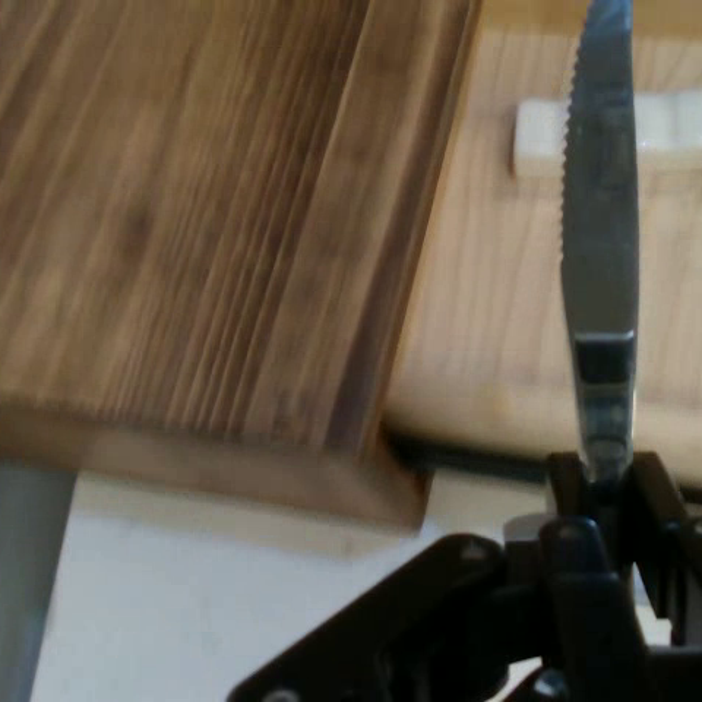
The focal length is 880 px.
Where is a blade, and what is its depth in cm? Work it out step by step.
Pixel: (600, 171)
Edges: (562, 241), (636, 241)
Apparent size = 636 - 562 = 74 px
Real size ≈ 1.2 cm
Depth = focal length · real size / apparent size = 880 · 1.2 / 74 = 14.3 cm
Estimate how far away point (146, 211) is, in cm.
39.5
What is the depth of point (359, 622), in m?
0.11
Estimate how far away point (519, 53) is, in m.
0.54
